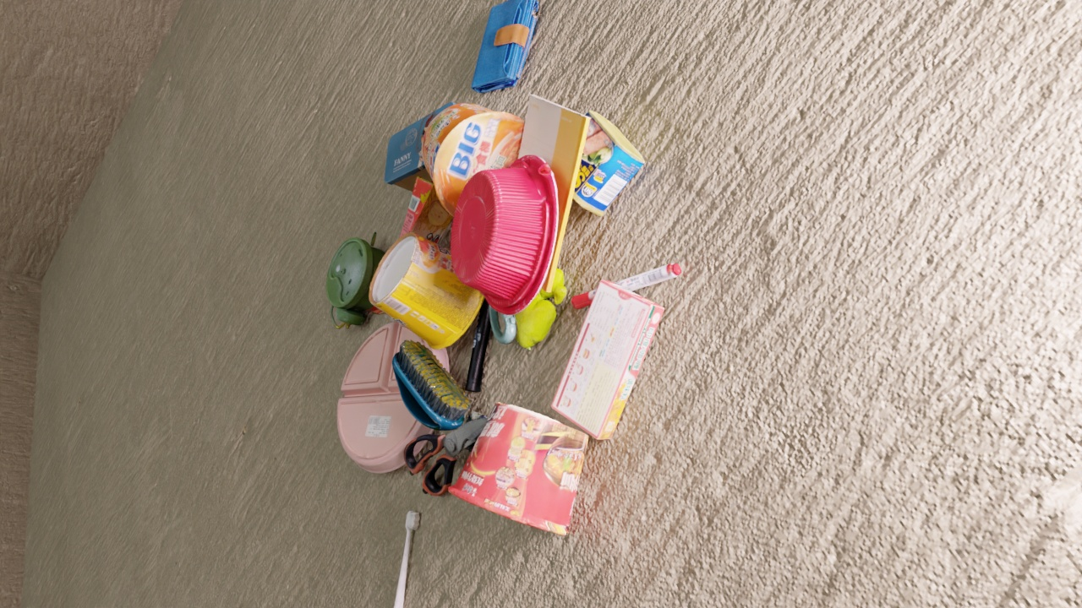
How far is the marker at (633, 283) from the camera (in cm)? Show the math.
Opposite edges: (571, 304), (681, 268)
Physical span across the view ~ 12.8 cm
Span in the image = sqrt((681 - 571)**2 + (304 - 268)**2) = 116 px
Focal length ~ 780 px
Depth = focal length * physical span / span in the image = 780 * 12.8 / 116 = 86.1 cm
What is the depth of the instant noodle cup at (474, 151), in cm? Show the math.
Opposite edges: (435, 193), (523, 119)
Physical span across the view ~ 15.1 cm
Span in the image = sqrt((523 - 435)**2 + (193 - 119)**2) = 115 px
Depth = focal length * physical span / span in the image = 780 * 15.1 / 115 = 102.4 cm
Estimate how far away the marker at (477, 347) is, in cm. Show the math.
Opposite edges: (487, 303), (471, 392)
Physical span across the view ~ 11.9 cm
Span in the image = sqrt((487 - 471)**2 + (392 - 303)**2) = 90 px
Depth = focal length * physical span / span in the image = 780 * 11.9 / 90 = 103.1 cm
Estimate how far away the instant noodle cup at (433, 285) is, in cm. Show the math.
Opposite edges: (381, 258), (472, 323)
Physical span across the view ~ 14.9 cm
Span in the image = sqrt((472 - 381)**2 + (323 - 258)**2) = 112 px
Depth = focal length * physical span / span in the image = 780 * 14.9 / 112 = 103.8 cm
